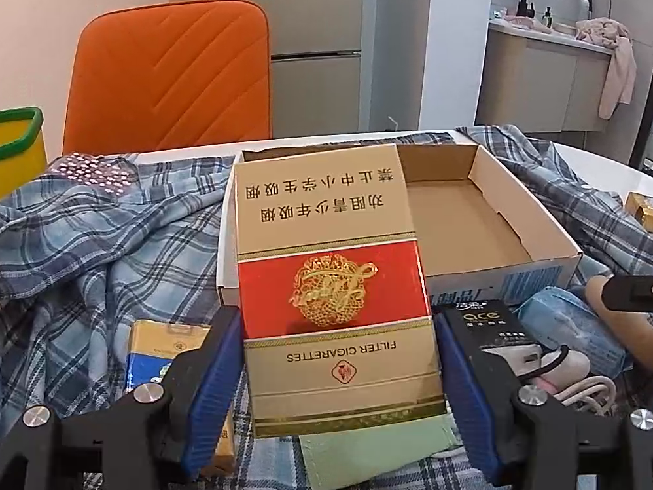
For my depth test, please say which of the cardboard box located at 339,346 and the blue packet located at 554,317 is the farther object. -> blue packet
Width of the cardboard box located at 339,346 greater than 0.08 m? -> No
